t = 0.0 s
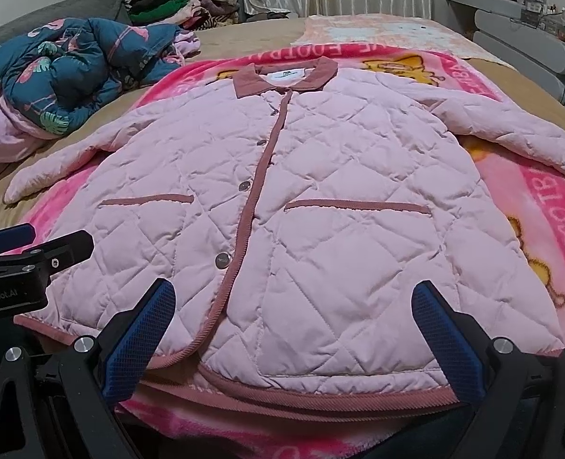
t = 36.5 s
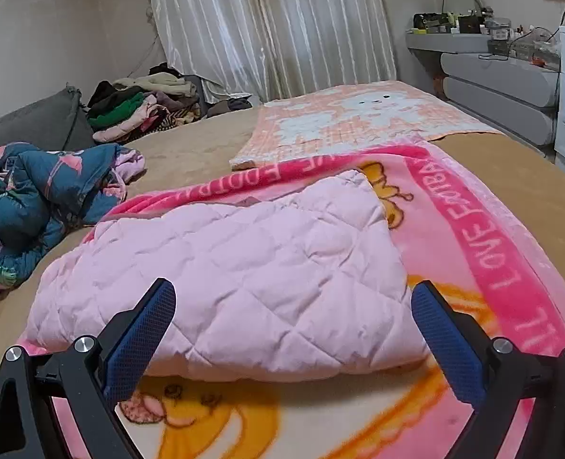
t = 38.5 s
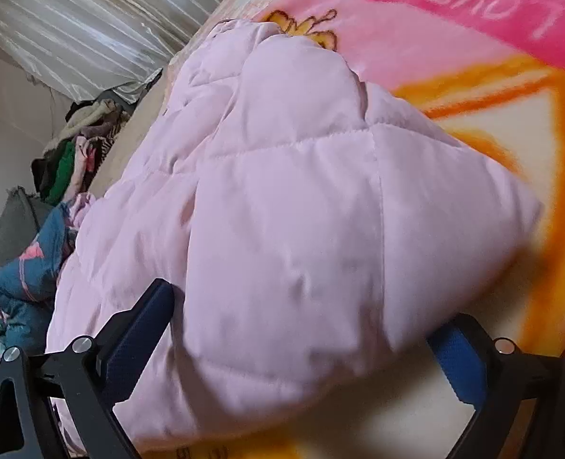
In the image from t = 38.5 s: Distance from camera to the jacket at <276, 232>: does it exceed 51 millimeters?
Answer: Yes.
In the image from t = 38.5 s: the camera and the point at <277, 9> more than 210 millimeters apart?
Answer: Yes.
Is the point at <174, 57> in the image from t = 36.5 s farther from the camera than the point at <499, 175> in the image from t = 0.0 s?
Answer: Yes.
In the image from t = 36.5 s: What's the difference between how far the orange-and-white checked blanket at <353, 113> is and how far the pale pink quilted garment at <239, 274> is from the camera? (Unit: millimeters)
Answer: Roughly 726 millimeters.
